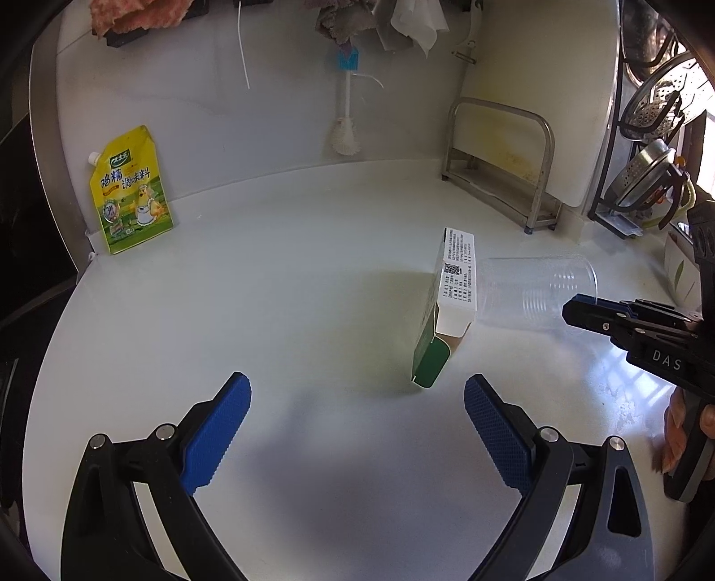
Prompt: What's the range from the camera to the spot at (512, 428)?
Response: Approximately 0.069 m.

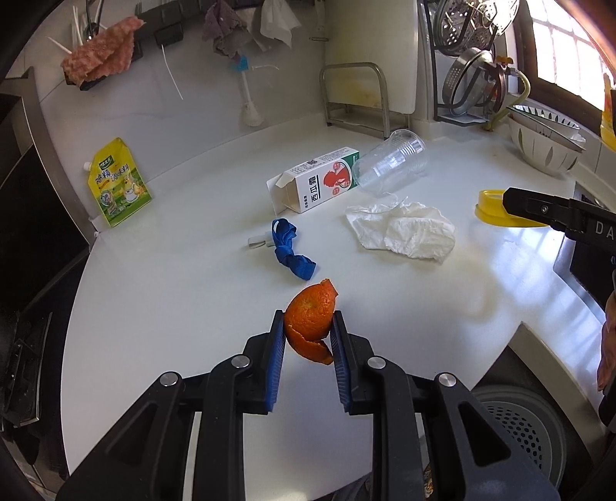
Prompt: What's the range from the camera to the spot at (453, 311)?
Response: Approximately 0.156 m.

